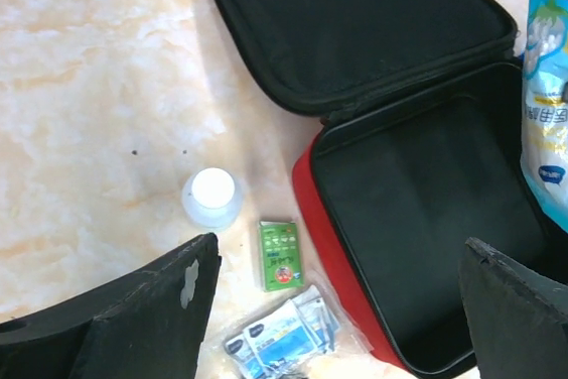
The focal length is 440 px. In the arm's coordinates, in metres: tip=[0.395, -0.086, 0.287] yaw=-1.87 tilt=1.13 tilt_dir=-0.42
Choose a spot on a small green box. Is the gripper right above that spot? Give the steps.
Small green box: pixel (278, 233)
Spot straight below the gripper: (264, 280)
Gap right in the picture ≈ 0.011 m
Gap up in the picture ≈ 0.042 m
Picture right, in the arm's axes = (cos(yaw), sin(yaw)) = (cos(-1.87), sin(-1.87)) = (-0.295, -0.956)
Picture up, in the arm's axes = (-sin(yaw), cos(yaw)) = (0.956, -0.295)
Move = gap right · picture right + gap up · picture up = 0.011 · (-0.295, -0.956) + 0.042 · (0.956, -0.295) = (0.037, -0.023) m
New position = tip + move = (0.395, -0.086) + (0.037, -0.023) = (0.432, -0.109) m
Distance to move = √(0.037² + (-0.023)²) = 0.044 m
Lined up (within 0.02 m)? 0.044 ≥ 0.02, so no
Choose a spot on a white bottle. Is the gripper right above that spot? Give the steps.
White bottle: pixel (213, 198)
Spot straight below the gripper: (264, 280)
Gap right in the picture ≈ -0.046 m
Gap up in the picture ≈ 0.053 m
Picture right, in the arm's axes = (cos(yaw), sin(yaw)) = (cos(-1.87), sin(-1.87)) = (-0.295, -0.956)
Picture up, in the arm's axes = (-sin(yaw), cos(yaw)) = (0.956, -0.295)
Move = gap right · picture right + gap up · picture up = -0.046 · (-0.295, -0.956) + 0.053 · (0.956, -0.295) = (0.064, 0.028) m
New position = tip + move = (0.395, -0.086) + (0.064, 0.028) = (0.459, -0.058) m
Distance to move = √(0.064² + 0.028²) = 0.070 m
Lined up (within 0.02 m)? 0.070 ≥ 0.02, so no
